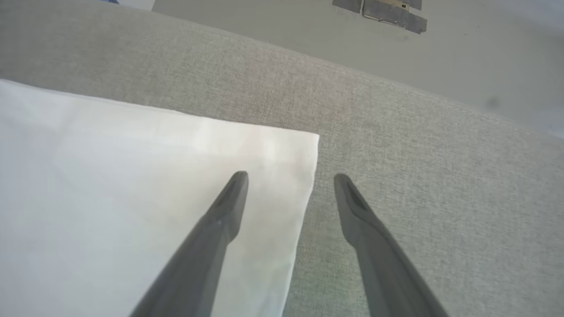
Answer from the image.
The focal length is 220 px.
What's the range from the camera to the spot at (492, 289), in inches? Roughly 5.1 inches.
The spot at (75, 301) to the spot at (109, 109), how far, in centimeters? Roughly 10.1 centimeters.
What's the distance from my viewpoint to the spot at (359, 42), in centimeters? Roughly 52.7 centimeters.
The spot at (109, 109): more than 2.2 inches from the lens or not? Yes.
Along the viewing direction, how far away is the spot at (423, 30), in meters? Roughly 0.550 meters.
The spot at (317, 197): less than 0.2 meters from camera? Yes.
